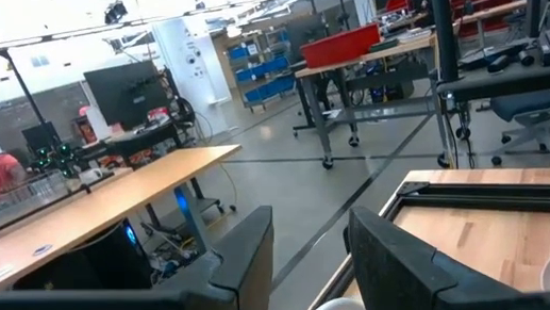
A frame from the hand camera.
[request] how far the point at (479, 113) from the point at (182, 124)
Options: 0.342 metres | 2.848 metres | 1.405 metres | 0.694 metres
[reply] 2.848 metres
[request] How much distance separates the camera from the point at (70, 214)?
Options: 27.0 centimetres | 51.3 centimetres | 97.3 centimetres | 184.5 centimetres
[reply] 184.5 centimetres
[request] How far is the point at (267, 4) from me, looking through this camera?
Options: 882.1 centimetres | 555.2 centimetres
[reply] 555.2 centimetres
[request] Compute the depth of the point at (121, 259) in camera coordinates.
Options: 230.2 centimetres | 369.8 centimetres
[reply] 230.2 centimetres
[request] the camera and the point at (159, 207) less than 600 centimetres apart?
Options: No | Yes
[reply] Yes
